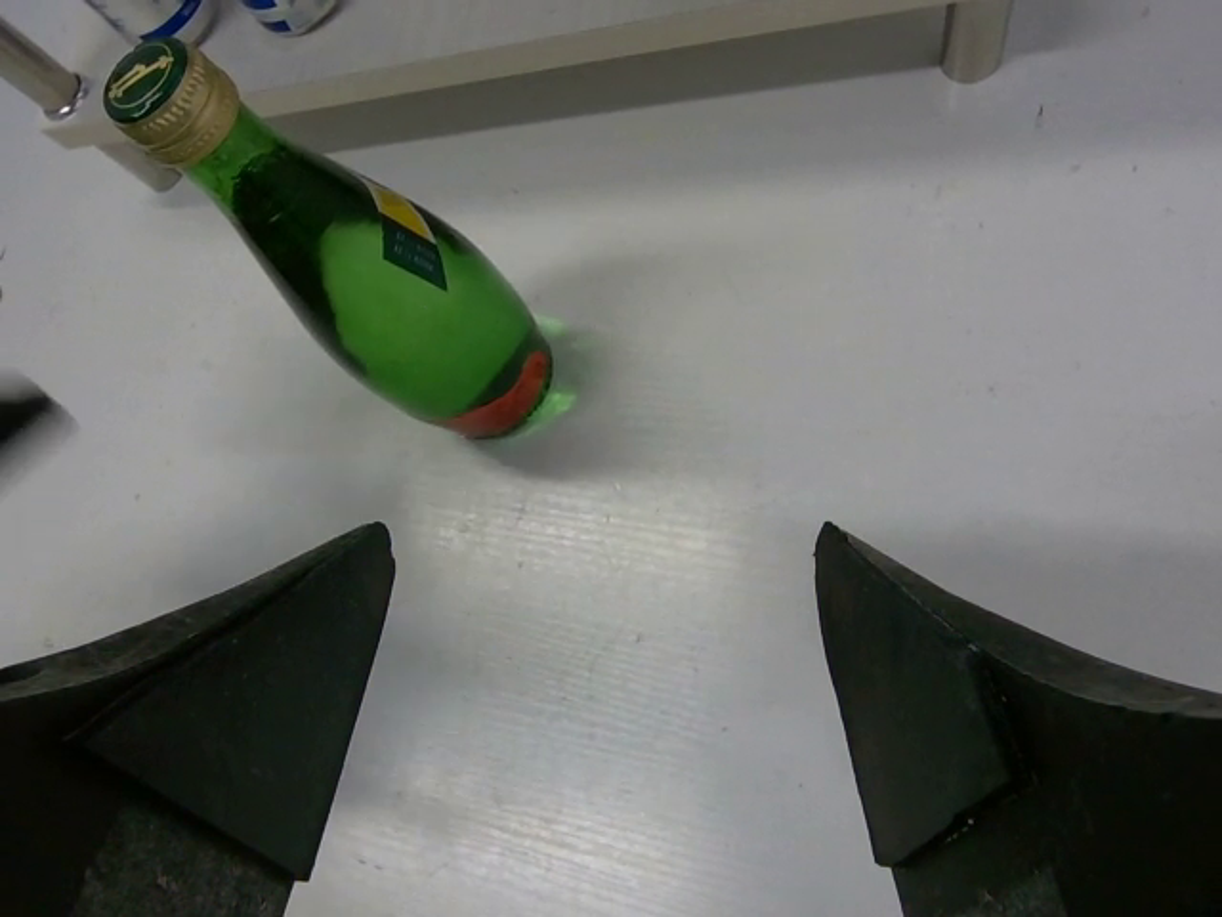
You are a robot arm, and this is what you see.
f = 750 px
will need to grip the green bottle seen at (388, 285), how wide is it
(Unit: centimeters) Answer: 4.4 cm
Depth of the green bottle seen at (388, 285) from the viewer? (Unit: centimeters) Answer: 23.4 cm
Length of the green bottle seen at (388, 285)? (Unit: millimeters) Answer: 180 mm
